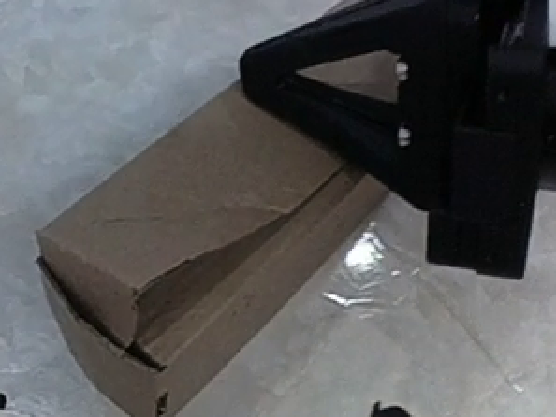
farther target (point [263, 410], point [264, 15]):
point [264, 15]
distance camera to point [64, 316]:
8 inches
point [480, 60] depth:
7 inches
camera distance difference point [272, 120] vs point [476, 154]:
3 inches
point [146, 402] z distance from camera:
9 inches
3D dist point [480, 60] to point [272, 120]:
3 inches
